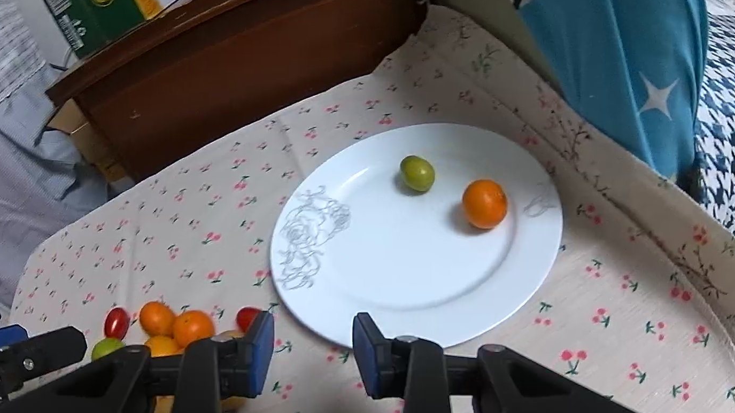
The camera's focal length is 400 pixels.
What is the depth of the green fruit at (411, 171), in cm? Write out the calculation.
True size ≈ 2.7 cm
Edge pixels: (400, 165), (433, 182)
Size in the image = √((433 - 400)² + (182 - 165)²) = 37 px
Depth = focal length × true size / size in the image = 400 × 2.7 / 37 = 29.2 cm
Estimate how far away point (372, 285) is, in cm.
25.0
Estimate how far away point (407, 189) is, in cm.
29.5
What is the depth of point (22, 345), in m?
0.141
